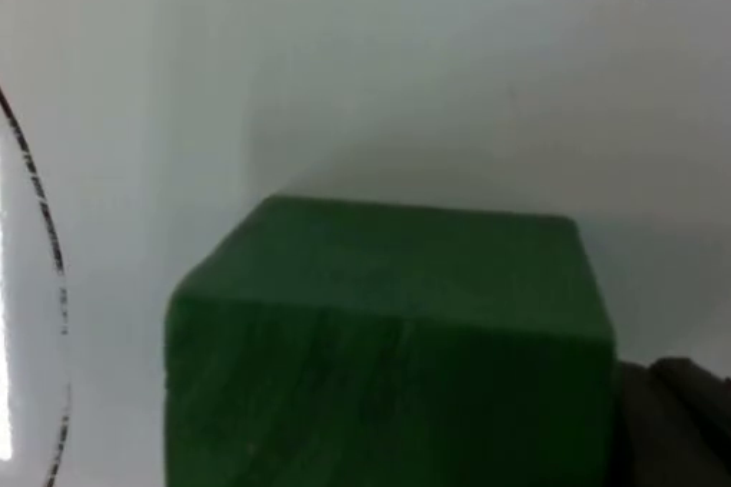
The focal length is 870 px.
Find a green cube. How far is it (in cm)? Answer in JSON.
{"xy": [371, 355], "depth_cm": 9.8}
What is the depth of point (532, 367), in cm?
9.3
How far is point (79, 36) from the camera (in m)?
0.150
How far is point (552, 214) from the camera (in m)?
0.138
